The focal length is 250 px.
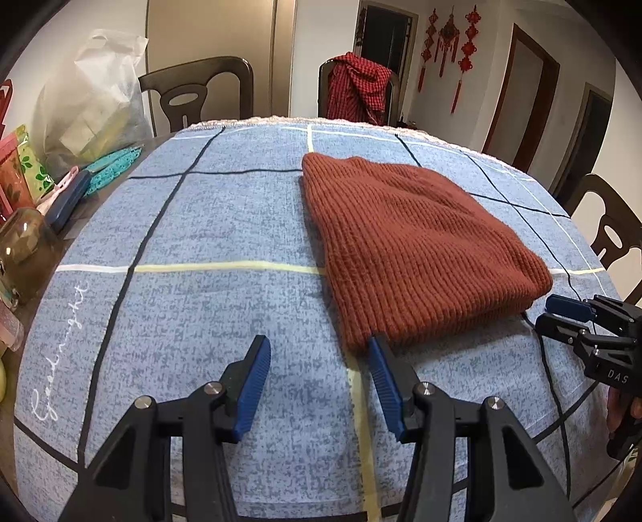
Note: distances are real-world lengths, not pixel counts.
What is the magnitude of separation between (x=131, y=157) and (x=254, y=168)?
301 mm

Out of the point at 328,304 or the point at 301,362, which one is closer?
the point at 301,362

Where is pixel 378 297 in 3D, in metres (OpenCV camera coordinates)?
(0.033, 0.011, 0.131)

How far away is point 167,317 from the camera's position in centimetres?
13.6

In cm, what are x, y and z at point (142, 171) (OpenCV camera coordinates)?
(-24.2, -14.6, 25.7)

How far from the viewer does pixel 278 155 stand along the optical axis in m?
0.299

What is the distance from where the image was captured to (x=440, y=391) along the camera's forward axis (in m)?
0.071

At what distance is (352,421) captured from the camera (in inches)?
4.24

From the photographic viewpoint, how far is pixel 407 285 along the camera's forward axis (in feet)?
0.435

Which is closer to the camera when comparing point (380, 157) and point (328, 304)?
point (328, 304)

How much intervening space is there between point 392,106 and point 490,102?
1.515 metres

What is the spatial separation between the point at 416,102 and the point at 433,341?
3.550 m

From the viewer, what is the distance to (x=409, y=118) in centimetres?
274.8

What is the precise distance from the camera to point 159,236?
0.594 feet

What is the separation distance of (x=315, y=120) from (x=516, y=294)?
1.676 feet

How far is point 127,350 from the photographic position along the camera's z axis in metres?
0.116

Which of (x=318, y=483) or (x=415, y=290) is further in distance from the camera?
(x=415, y=290)

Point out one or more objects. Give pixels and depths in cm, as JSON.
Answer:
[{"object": "folded rust sweater", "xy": [405, 245], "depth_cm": 14.7}, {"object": "bench", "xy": [200, 281], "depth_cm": 15.7}]
